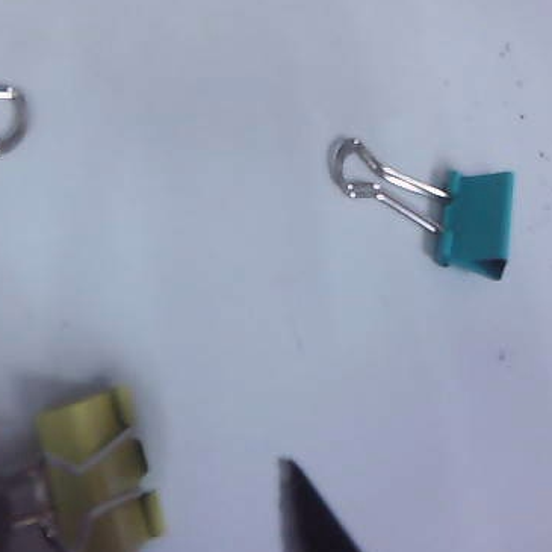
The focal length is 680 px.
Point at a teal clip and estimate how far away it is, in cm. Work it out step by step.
Pixel: (477, 213)
Opposite edges: (343, 191), (509, 227)
Span in pixels = sqrt((509 - 343)**2 + (227 - 191)**2) = 170 px
Real span ~ 4.2 cm
Distance from the camera = focal length * real span / span in pixels = 680 * 4.2 / 170 = 16.8 cm
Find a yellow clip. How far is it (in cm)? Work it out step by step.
Pixel: (108, 516)
Opposite edges: (50, 495), (146, 469)
Span in pixels = sqrt((146 - 50)**2 + (495 - 469)**2) = 99 px
Real span ~ 1.6 cm
Distance from the camera = focal length * real span / span in pixels = 680 * 1.6 / 99 = 11.0 cm
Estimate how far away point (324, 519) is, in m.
0.082
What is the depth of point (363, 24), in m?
0.182
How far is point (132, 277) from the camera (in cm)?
12.9
